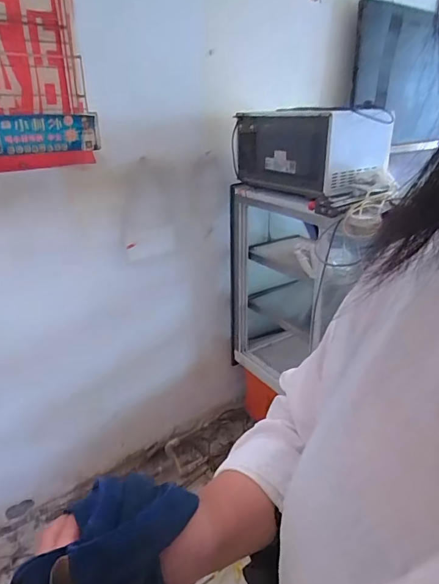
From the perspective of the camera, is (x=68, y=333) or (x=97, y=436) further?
(x=97, y=436)

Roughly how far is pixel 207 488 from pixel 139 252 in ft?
4.52

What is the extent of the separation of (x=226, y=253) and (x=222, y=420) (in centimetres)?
91.7

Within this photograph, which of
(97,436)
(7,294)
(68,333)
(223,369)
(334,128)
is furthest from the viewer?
(223,369)

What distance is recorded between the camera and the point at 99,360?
178.1cm

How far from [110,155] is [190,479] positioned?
141.9 cm

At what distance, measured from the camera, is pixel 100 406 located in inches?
71.86

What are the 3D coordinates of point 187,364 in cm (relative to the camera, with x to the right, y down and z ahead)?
(-15.9, 36.5, 205.4)

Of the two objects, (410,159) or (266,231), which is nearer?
(266,231)

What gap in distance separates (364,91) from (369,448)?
2.10 meters

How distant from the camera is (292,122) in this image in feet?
4.46

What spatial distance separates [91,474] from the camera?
6.090 ft

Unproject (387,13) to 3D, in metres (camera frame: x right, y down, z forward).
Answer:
(0.730, -1.211, 1.787)

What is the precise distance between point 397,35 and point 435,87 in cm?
43.4

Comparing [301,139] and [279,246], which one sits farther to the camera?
[279,246]

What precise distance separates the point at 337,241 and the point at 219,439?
1.35 m

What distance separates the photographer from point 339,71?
2.21 meters

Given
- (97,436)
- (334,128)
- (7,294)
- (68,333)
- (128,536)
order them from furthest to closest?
1. (97,436)
2. (68,333)
3. (7,294)
4. (334,128)
5. (128,536)

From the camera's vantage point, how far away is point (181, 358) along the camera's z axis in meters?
2.02

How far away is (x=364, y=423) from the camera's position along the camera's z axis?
0.838ft

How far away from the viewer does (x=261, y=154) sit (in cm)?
148.5

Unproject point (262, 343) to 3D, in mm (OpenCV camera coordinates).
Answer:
(217, 262, 2083)

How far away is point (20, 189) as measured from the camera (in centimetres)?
129.8
